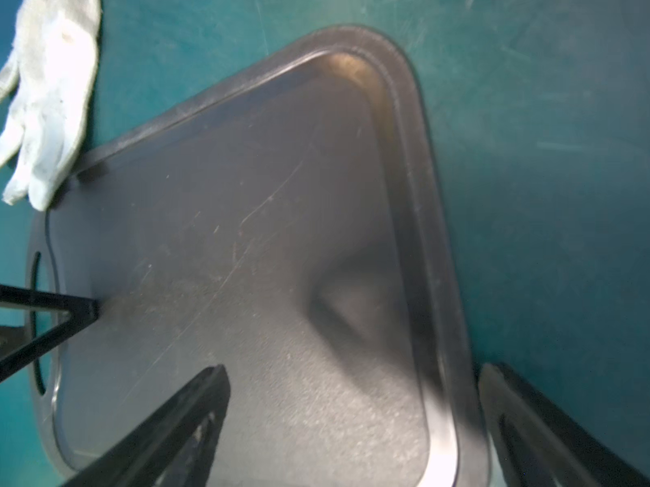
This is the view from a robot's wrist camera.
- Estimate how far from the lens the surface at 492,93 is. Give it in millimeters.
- 89 mm
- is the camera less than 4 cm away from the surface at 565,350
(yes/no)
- No
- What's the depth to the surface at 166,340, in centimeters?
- 15.9 cm
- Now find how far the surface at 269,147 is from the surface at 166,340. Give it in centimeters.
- 11.4 cm
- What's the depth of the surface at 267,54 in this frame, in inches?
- 5.2 in
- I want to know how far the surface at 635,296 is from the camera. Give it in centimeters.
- 7.2 cm
